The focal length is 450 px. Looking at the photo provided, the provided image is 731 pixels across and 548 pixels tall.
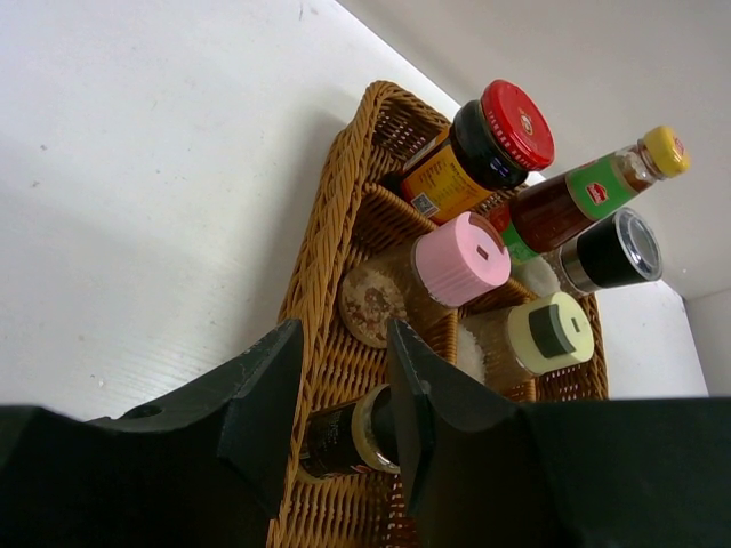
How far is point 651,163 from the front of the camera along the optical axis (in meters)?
0.276

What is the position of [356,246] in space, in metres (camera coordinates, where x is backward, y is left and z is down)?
(-0.346, 0.000, -0.027)

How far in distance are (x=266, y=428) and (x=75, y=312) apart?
174 mm

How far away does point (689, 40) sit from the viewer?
478 mm

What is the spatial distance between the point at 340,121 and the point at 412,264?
0.201 metres

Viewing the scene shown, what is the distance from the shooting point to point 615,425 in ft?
0.104

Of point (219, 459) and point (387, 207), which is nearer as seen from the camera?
point (219, 459)

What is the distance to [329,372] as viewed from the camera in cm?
28.9

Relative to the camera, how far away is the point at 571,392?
40.0cm

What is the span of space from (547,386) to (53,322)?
395 millimetres

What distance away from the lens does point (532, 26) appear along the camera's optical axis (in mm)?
497

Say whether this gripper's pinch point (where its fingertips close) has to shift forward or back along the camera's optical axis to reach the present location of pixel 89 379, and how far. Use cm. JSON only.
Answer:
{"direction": "forward", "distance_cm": 6.6}

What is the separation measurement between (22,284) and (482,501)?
0.243 meters

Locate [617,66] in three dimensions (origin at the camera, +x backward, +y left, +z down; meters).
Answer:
(-0.514, -0.304, -0.250)

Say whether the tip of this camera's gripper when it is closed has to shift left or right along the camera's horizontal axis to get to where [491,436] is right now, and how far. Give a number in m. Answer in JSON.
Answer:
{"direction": "right", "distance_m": 0.017}

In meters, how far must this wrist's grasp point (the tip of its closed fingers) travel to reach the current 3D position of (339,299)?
0.157

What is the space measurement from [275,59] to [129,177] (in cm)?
18.7

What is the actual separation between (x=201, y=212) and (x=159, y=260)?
0.045 m

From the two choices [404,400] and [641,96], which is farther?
[641,96]

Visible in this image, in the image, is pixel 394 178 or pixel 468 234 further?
pixel 394 178

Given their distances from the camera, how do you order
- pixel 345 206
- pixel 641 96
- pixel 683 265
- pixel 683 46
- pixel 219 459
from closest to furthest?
pixel 219 459, pixel 345 206, pixel 683 46, pixel 641 96, pixel 683 265

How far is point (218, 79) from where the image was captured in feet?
1.104

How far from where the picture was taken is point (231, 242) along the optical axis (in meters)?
0.291

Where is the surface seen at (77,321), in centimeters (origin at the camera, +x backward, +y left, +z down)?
(-22.2, 14.1, 2.1)

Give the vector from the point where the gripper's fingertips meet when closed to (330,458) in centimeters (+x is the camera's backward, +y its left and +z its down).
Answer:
(-7.0, 0.8, 7.1)

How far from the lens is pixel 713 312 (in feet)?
2.674

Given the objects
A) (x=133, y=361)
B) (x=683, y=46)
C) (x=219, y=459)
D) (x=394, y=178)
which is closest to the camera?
(x=219, y=459)
